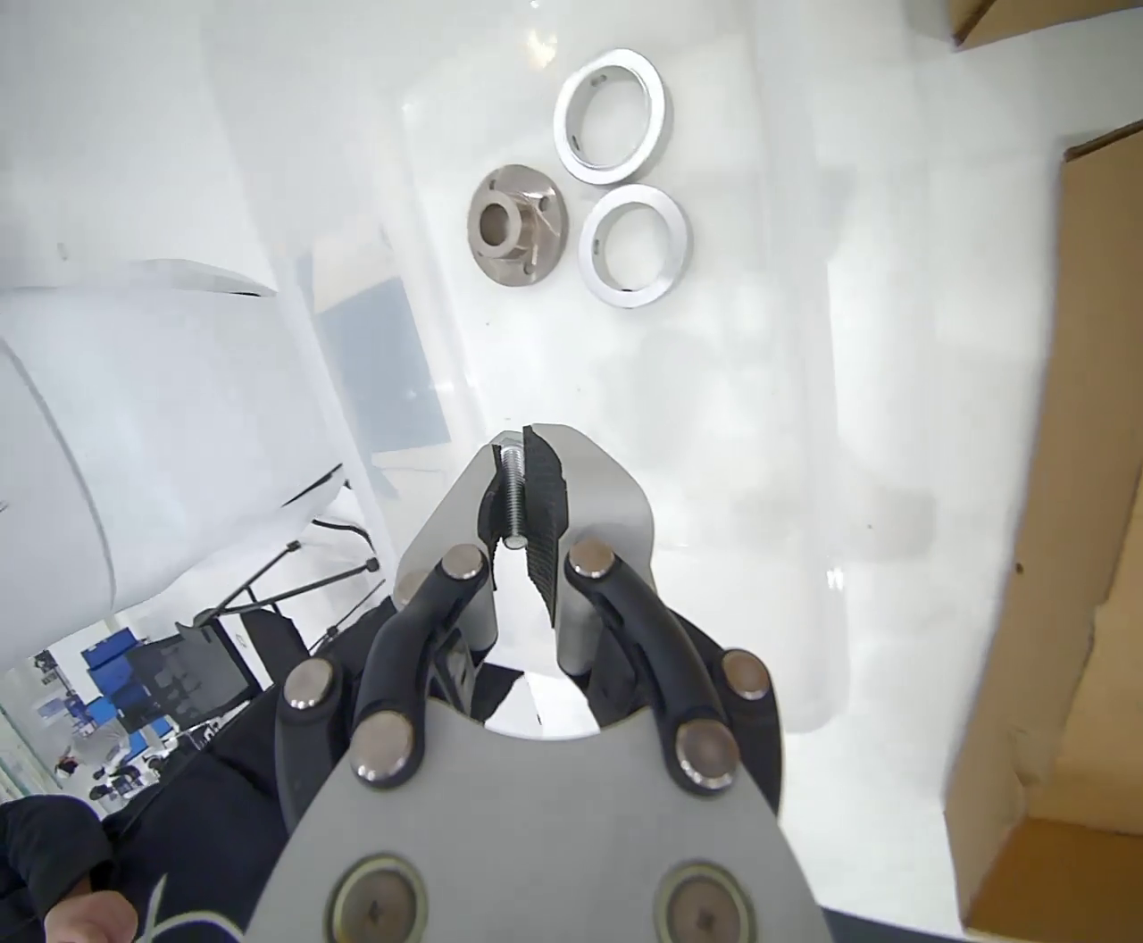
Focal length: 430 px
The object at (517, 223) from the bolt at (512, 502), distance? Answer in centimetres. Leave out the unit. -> 13.9
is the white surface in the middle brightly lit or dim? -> brightly lit
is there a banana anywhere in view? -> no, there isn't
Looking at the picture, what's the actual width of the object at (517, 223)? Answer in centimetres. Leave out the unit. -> 4.9
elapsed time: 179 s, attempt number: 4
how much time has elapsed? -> 179 s
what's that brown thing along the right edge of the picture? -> it's a cardboard box.
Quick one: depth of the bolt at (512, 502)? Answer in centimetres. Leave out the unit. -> 12.4
